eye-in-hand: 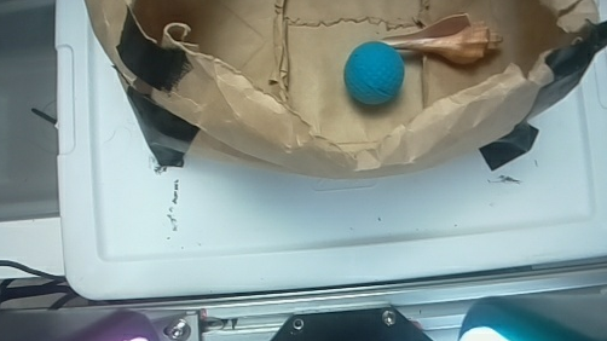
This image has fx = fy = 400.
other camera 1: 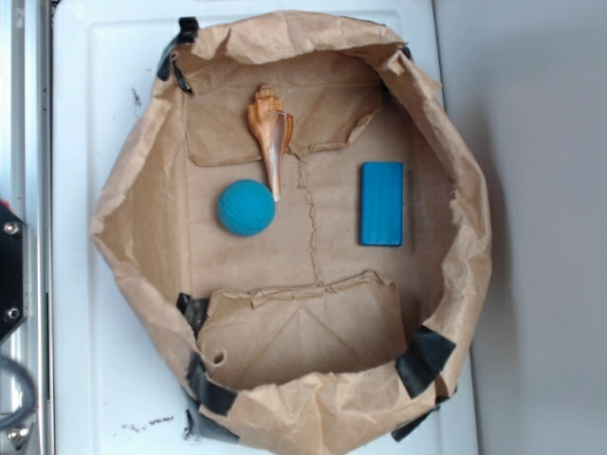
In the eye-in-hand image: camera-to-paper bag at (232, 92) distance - 0.16 m.
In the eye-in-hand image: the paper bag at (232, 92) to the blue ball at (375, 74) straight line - 0.13 m.
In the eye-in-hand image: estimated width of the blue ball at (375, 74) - 0.04 m.
